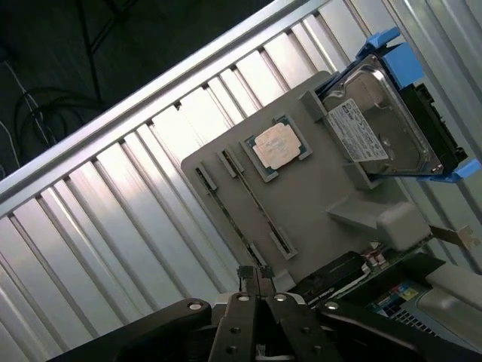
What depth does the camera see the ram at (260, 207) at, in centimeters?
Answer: Roughly 34.1 cm.
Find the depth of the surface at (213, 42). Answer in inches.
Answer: Roughly 13.8 in.
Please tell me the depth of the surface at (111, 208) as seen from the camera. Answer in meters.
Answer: Roughly 0.356 m.
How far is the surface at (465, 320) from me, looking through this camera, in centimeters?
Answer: Roughly 25.4 cm.
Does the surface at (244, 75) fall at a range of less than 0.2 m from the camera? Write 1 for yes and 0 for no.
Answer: 0
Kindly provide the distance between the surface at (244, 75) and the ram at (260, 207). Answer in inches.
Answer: Roughly 6.3 in.
